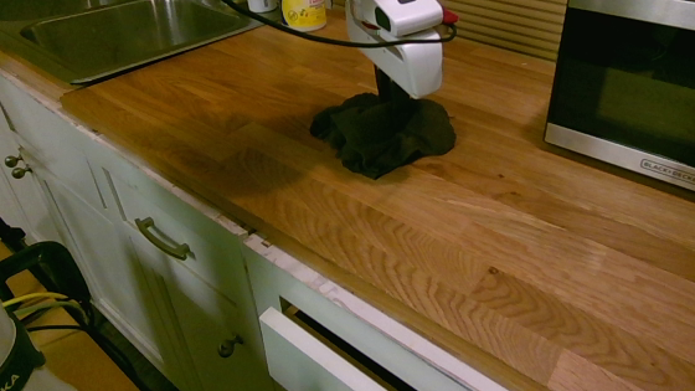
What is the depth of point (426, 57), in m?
0.54
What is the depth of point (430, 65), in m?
0.55
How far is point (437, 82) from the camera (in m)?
0.56
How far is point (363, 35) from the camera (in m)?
0.65
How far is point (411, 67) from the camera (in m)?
0.54
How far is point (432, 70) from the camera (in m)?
0.55
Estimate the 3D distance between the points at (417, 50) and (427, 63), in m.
0.02
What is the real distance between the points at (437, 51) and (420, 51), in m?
0.02
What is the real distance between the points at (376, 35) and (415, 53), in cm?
9.8
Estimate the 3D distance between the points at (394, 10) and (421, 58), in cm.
6.0
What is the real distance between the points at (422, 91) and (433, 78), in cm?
1.9
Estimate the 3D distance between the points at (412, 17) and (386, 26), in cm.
3.1
